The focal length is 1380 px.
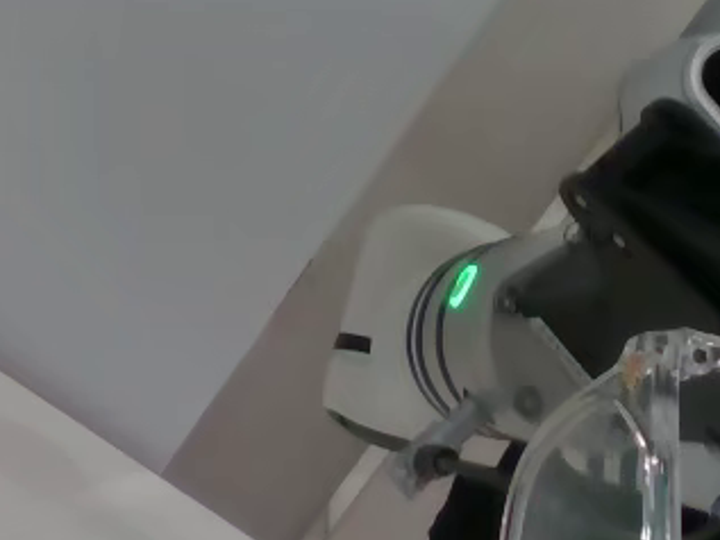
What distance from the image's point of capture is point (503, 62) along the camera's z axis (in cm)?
173.1

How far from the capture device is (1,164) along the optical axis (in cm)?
77.6

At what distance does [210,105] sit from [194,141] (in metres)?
0.023

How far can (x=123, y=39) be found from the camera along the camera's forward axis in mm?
755

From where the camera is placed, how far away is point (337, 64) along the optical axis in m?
0.757

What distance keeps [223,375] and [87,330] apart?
8.4 cm

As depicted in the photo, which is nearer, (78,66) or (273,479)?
(78,66)

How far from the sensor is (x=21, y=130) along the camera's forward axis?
770 mm

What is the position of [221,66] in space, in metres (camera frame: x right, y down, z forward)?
(-0.077, -0.113, 0.758)

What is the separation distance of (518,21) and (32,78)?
3.428ft

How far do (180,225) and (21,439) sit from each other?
14.6cm

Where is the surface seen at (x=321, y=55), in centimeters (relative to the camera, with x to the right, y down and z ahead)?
(-2.1, -11.8, 75.6)

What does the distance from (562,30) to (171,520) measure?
1.106 metres

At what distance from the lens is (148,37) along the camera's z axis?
75.4 cm

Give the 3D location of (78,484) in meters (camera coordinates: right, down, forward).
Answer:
(-0.151, 0.115, 0.745)

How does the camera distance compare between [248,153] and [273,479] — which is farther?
[273,479]

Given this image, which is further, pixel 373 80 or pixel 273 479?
pixel 273 479

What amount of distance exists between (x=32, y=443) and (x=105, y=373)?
0.070 m

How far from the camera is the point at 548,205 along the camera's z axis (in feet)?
5.973

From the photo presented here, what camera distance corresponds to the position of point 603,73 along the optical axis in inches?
69.26

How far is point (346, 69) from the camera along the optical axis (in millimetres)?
758
